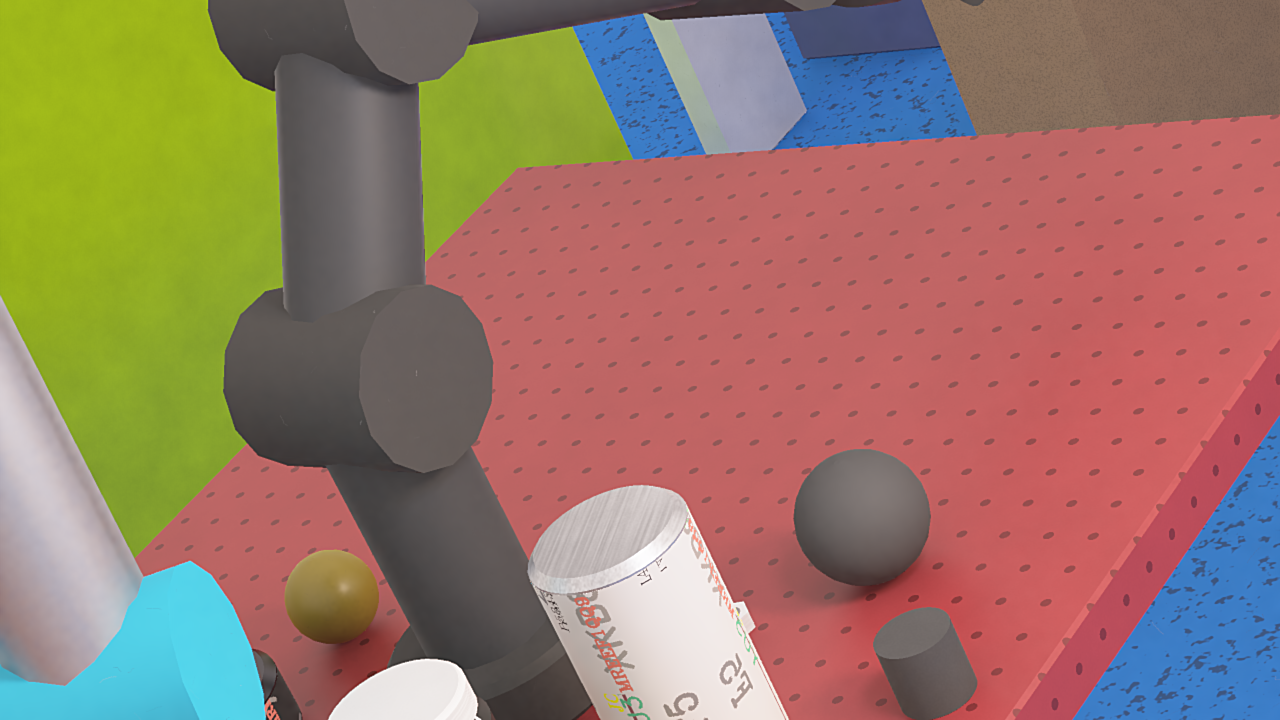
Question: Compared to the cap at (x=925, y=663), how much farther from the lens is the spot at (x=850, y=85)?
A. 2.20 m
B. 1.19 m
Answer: A.

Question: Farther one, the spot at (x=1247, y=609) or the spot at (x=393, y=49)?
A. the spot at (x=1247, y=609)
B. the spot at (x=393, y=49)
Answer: A.

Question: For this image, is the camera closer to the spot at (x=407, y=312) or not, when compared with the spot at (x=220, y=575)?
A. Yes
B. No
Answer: A.

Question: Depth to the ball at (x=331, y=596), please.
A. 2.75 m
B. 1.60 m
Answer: B.

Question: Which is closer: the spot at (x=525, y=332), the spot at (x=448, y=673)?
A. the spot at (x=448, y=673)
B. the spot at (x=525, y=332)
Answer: A.

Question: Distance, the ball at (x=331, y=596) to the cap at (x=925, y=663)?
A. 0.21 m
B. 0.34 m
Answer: B.

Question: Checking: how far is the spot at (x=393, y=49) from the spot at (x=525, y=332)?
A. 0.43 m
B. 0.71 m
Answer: A.

